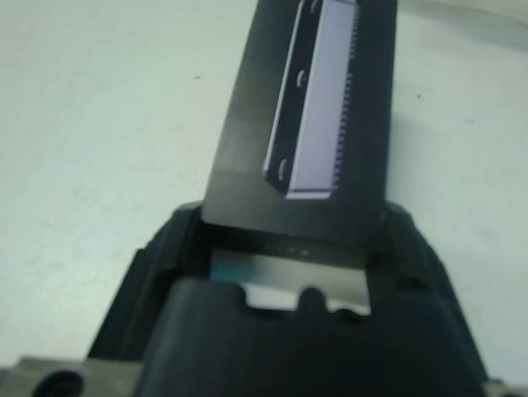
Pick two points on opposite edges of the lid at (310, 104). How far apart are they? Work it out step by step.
True size ≈ 5.4 cm
Edge pixels: (233, 92), (389, 118)
Apparent size = sqrt((389 - 233)^2 + (118 - 92)^2) = 158 px
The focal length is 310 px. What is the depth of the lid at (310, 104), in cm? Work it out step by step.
Depth = focal length * true size / apparent size = 310 * 5.4 / 158 = 10.6 cm
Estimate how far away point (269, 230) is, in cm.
9.1
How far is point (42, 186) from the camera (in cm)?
12.8
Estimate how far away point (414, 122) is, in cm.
17.1
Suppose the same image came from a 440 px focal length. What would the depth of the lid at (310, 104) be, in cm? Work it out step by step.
Depth = focal length * true size / apparent size = 440 * 5.4 / 158 = 15.0 cm
